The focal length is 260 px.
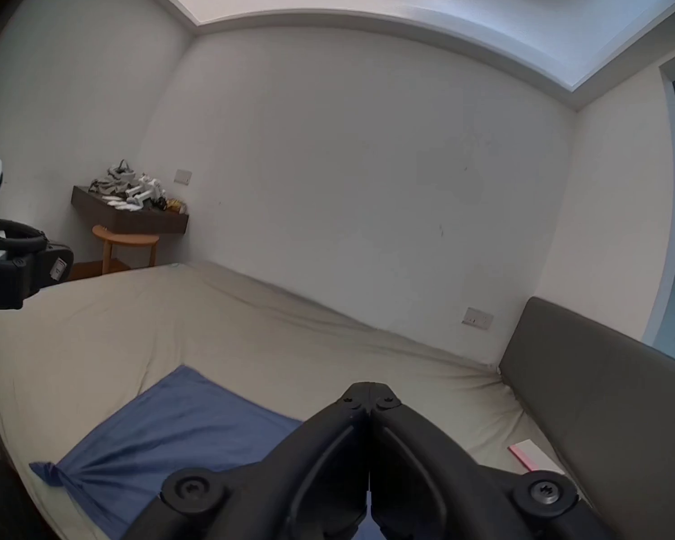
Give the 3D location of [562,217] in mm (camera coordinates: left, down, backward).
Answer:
(-1310, -332, -1082)

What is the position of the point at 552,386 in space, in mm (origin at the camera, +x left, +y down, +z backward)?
(-886, 496, -731)

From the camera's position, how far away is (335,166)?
1.389 m

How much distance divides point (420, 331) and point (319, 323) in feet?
1.924

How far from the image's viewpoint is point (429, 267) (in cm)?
133.9

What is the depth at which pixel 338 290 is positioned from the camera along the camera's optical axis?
145.9 cm

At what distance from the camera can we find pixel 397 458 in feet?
0.212

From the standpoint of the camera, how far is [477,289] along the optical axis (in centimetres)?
129.0

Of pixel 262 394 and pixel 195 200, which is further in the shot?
pixel 195 200

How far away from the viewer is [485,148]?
119.5 centimetres

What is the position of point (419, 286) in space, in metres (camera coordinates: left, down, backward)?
(-0.450, 0.091, -1.361)

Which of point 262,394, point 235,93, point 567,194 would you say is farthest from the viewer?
point 235,93

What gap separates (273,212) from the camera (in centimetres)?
149.5

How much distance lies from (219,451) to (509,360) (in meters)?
1.421

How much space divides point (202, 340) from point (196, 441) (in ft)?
1.354

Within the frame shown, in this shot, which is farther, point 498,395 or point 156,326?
point 498,395

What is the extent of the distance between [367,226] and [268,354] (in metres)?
0.860

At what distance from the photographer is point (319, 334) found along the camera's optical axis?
1126mm

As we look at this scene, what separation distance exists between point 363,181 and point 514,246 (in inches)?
37.35

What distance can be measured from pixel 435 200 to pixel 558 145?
96.5 cm

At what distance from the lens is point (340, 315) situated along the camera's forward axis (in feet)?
4.680

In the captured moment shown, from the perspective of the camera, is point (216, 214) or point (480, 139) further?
point (216, 214)

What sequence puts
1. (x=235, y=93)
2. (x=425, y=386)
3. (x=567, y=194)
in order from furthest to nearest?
1. (x=235, y=93)
2. (x=567, y=194)
3. (x=425, y=386)
